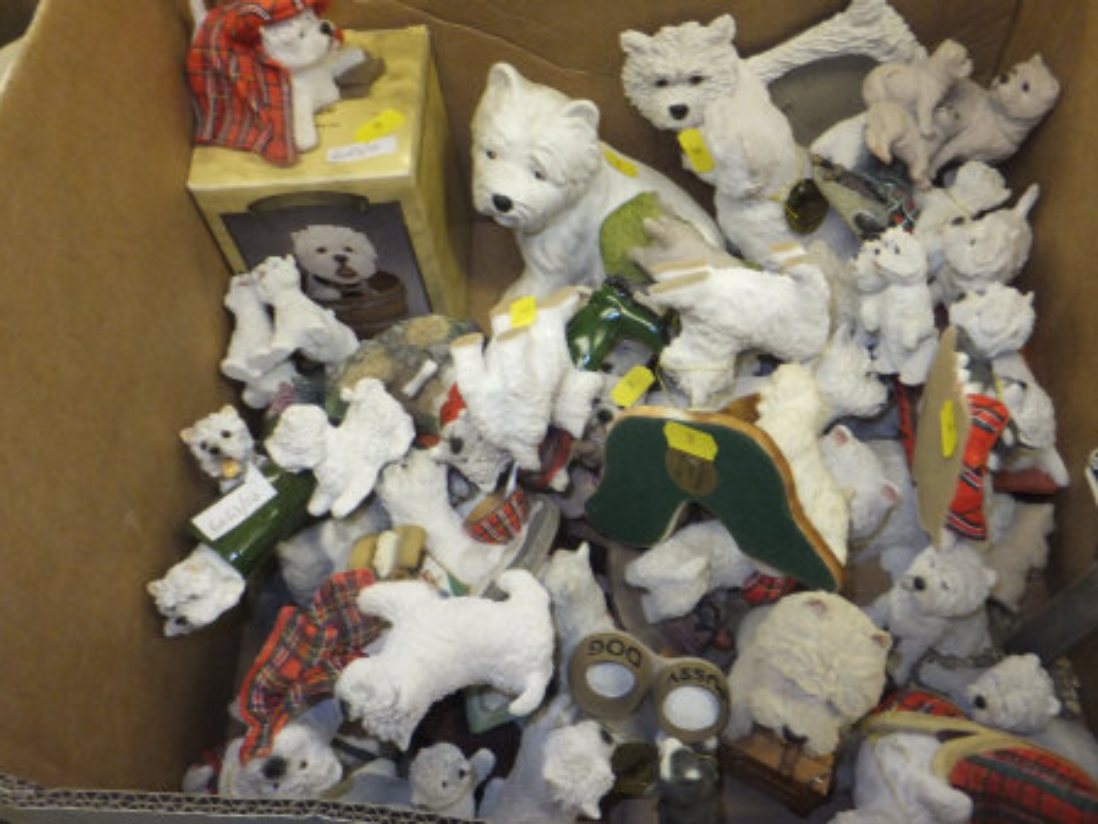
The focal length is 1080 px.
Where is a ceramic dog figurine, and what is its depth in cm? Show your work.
Pixel: (556, 182)
Endpoints: (482, 94), (715, 245)
Span in the image = sqrt((715 - 482)^2 + (245 - 94)^2) = 278 px
Real span: about 12.3 cm
Depth = focal length * real span / span in the image = 1080 * 12.3 / 278 = 47.8 cm
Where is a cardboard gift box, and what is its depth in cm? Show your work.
Pixel: (355, 194)
Endpoints: (233, 270), (448, 130)
Span in the image = sqrt((448 - 233)^2 + (270 - 130)^2) = 257 px
Real span: about 12.2 cm
Depth = focal length * real span / span in the image = 1080 * 12.2 / 257 = 51.3 cm
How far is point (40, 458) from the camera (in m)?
0.383
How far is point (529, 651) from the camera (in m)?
0.405
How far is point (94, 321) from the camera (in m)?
0.419
